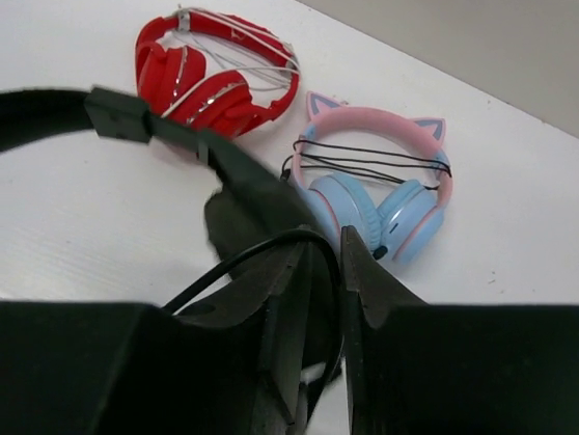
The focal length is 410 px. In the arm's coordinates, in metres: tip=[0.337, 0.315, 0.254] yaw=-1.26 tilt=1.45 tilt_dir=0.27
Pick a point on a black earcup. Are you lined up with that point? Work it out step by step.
Black earcup: pixel (250, 211)
Going straight down, the gripper lands at: (265, 352)
Offset right in the picture ~ -0.028 m
Offset up in the picture ~ 0.022 m
Picture right, in the arm's axes = (cos(yaw), sin(yaw)) = (cos(-1.26), sin(-1.26)) = (0.306, -0.952)
Picture up, in the arm's axes = (-sin(yaw), cos(yaw)) = (0.952, 0.306)
Move = offset right * picture right + offset up * picture up = -0.028 * (0.306, -0.952) + 0.022 * (0.952, 0.306) = (0.012, 0.033) m
New position = tip + move = (0.337, 0.315) + (0.012, 0.033) = (0.349, 0.348) m
Distance to move = sqrt(0.012**2 + 0.033**2) = 0.035 m
Lined up (within 0.02 m)? 0.035 >= 0.02, so no
